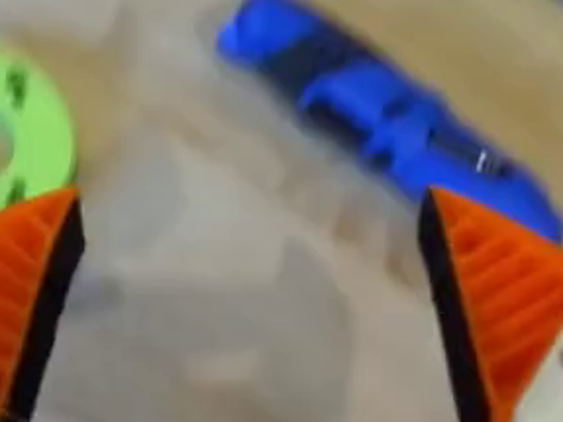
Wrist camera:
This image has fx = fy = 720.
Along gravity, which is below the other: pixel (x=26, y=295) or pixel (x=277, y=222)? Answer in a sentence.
Pixel (x=277, y=222) is lower.
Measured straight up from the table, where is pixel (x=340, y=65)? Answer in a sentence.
It's 4 centimetres up.
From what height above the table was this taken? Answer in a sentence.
The camera is at 32 centimetres.
